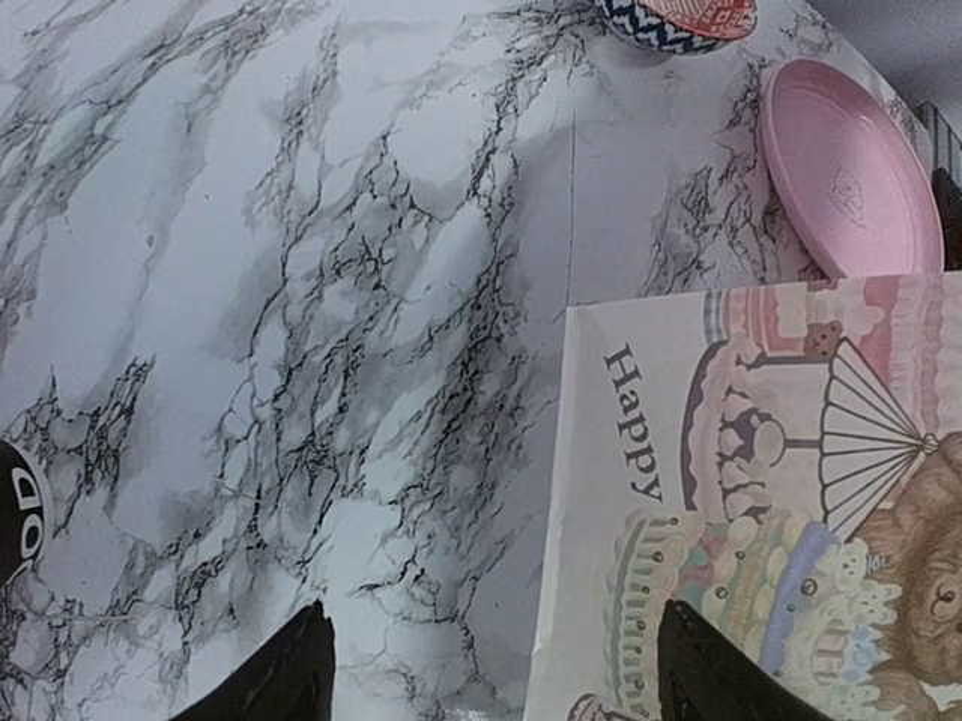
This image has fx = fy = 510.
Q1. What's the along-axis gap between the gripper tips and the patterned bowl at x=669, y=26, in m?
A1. 0.202

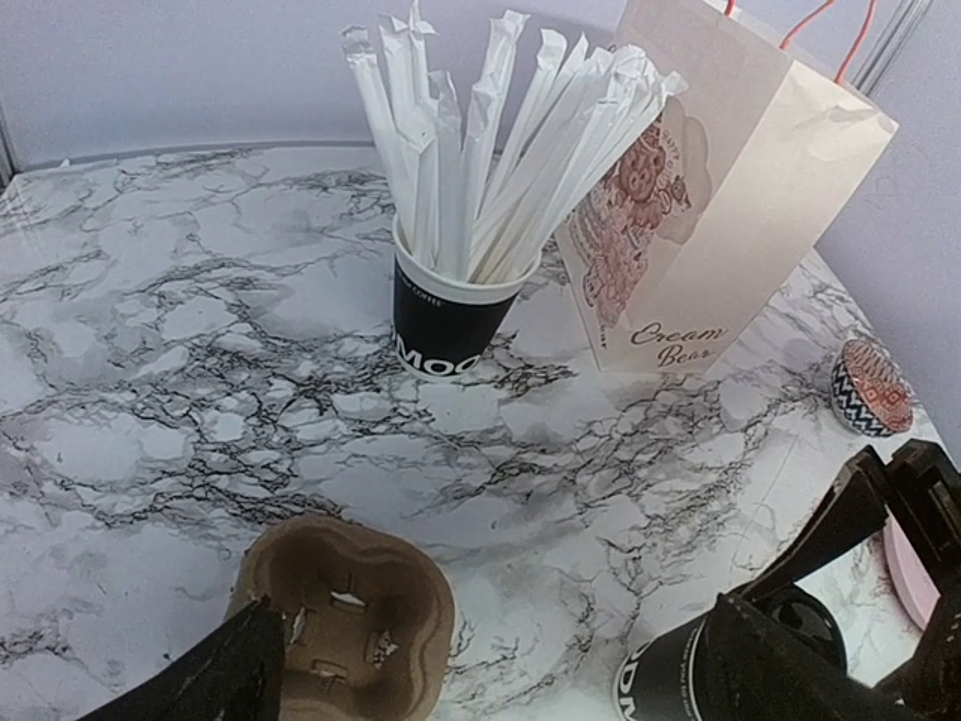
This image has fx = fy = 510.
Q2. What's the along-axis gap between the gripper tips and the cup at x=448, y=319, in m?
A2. 0.213

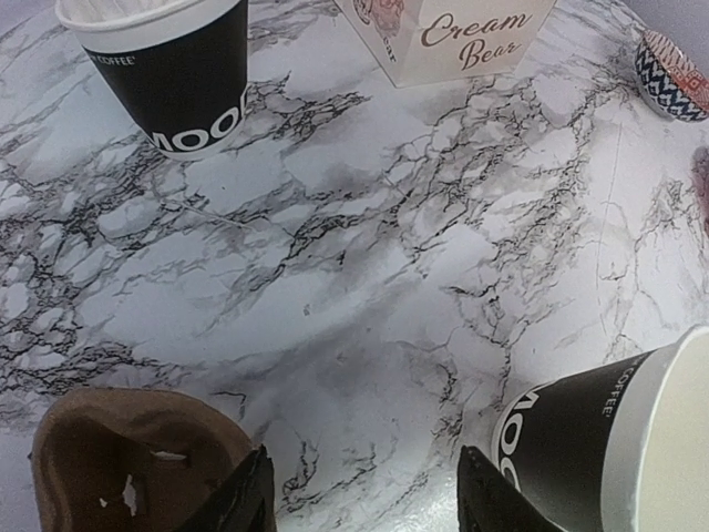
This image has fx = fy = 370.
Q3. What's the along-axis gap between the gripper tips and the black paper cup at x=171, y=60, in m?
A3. 0.080

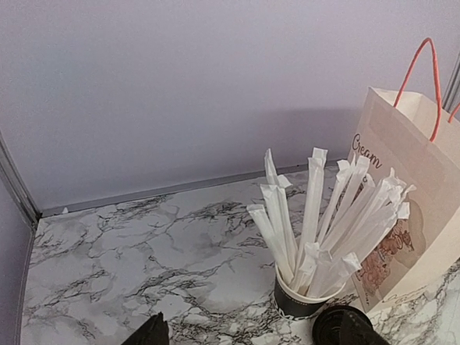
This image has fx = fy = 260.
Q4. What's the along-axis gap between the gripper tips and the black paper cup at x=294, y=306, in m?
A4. 0.149

